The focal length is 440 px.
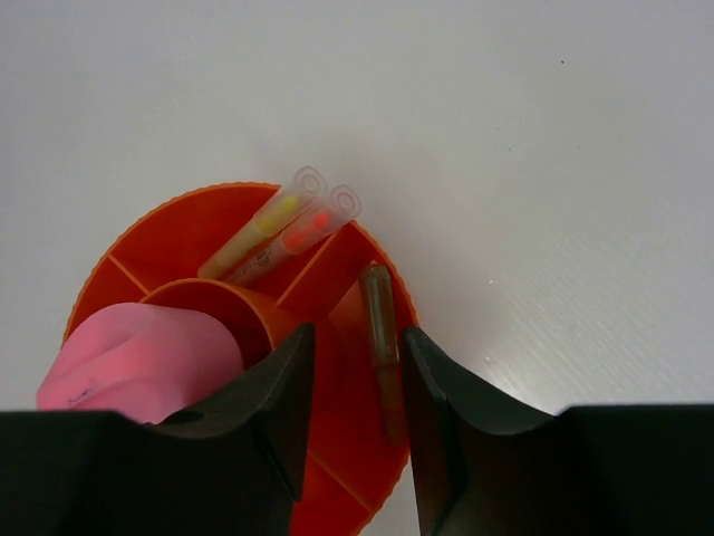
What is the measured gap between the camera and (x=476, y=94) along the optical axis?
0.871 feet

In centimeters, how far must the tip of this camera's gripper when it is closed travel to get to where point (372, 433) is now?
6.7

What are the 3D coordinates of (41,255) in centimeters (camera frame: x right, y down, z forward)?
(-22.5, -1.3, 30.1)

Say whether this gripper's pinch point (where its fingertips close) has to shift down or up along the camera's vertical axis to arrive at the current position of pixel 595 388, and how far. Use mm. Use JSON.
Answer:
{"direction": "down", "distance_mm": 38}

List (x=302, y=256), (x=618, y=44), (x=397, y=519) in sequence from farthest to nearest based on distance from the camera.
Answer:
1. (x=618, y=44)
2. (x=397, y=519)
3. (x=302, y=256)

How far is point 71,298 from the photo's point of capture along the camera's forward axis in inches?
11.45

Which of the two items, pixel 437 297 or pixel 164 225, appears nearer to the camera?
pixel 164 225

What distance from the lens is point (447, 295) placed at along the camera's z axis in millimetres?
248

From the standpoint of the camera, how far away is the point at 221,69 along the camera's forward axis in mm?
302

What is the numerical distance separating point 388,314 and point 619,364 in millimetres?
129

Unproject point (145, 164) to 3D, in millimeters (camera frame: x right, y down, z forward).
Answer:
(-151, -75, 299)

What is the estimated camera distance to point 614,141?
24.6 centimetres

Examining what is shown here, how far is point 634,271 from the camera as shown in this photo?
23.3cm

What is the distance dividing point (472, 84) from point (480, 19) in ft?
0.148

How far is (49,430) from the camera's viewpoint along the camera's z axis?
0.109 ft

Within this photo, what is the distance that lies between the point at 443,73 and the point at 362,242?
0.152 meters

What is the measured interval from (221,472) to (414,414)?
0.218 feet

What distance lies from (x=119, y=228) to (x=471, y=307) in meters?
0.235

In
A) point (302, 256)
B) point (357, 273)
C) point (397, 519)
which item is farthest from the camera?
point (397, 519)

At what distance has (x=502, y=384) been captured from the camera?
23.5 centimetres

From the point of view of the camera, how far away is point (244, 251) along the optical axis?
18.1 cm

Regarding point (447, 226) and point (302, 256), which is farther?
point (447, 226)

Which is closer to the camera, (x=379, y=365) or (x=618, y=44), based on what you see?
(x=379, y=365)

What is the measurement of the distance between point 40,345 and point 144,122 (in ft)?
0.546

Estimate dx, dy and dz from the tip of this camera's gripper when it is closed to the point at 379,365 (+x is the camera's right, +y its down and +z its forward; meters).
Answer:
(0.009, 0.020, 0.047)

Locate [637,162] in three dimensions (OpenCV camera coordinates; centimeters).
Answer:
(15.2, -6.2, 24.2)

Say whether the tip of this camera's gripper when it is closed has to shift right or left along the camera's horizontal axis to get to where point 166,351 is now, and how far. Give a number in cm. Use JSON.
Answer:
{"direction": "left", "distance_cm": 4.8}
